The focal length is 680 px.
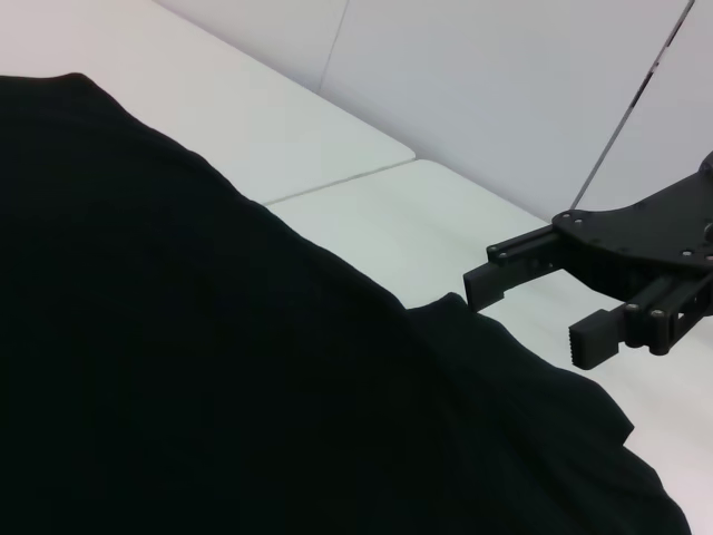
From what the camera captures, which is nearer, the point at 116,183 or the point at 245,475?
the point at 245,475

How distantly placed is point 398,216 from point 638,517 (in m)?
0.364

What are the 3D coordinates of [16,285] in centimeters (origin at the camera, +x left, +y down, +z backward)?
(19.0, 0.8, -39.1)

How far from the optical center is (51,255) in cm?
42.6

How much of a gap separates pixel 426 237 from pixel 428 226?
0.027m

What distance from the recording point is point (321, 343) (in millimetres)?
448

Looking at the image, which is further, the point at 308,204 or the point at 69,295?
the point at 308,204

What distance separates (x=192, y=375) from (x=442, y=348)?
0.194 metres

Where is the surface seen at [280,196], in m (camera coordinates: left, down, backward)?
(0.063, -0.068, -0.619)

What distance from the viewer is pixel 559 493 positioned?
1.309 feet

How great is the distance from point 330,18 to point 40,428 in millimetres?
719

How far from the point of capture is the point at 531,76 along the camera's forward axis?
0.800 metres

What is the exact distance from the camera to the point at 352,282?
20.81 inches

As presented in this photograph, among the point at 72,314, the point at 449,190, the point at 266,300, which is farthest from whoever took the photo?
the point at 449,190

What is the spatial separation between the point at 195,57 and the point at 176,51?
2.4 cm

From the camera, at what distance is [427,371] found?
1.503 ft

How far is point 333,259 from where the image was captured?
0.550 metres

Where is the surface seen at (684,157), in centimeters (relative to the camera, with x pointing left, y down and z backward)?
(-36.8, -12.5, -75.1)

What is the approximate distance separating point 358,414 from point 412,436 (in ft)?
0.112

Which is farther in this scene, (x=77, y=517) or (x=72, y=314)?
(x=72, y=314)

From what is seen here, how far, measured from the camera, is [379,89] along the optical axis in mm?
895

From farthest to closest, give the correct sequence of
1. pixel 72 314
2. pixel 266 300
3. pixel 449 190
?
pixel 449 190 > pixel 266 300 > pixel 72 314

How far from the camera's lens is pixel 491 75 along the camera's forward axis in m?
0.821
